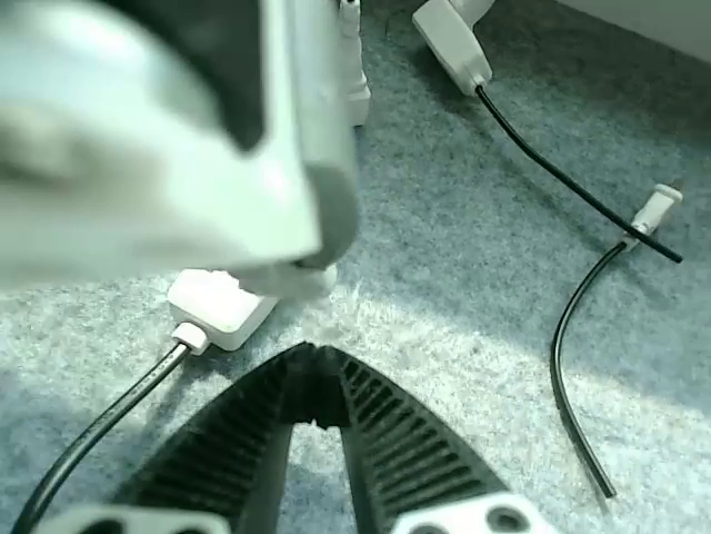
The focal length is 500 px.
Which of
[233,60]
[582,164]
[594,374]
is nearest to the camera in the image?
[233,60]

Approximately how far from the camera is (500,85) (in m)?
0.28

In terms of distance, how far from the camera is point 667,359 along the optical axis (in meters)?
0.21

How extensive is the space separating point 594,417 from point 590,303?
0.05 meters

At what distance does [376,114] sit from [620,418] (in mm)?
176

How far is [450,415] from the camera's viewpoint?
0.594 ft

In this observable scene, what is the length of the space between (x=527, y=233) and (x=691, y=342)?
0.08 meters

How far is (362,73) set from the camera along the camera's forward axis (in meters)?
0.26

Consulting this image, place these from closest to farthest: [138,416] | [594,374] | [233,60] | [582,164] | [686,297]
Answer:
[233,60]
[138,416]
[594,374]
[686,297]
[582,164]

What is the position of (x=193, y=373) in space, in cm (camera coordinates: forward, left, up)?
(17.7, 6.2, -3.7)

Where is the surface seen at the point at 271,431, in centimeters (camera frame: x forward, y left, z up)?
(9.7, 1.9, -3.2)

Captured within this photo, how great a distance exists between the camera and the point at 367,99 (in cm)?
25.9

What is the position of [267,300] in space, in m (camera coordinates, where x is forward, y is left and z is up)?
(0.192, 0.039, -0.013)

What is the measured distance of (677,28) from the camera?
0.34m

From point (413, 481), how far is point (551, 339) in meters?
0.13

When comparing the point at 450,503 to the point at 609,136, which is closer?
the point at 450,503

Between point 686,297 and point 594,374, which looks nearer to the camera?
point 594,374

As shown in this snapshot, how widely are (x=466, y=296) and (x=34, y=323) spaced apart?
16.1cm

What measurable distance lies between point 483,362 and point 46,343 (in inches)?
6.23

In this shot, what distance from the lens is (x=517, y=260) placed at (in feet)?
0.72

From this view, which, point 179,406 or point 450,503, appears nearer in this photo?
point 450,503

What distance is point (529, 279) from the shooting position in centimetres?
21.6

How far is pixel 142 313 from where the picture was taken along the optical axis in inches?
7.29
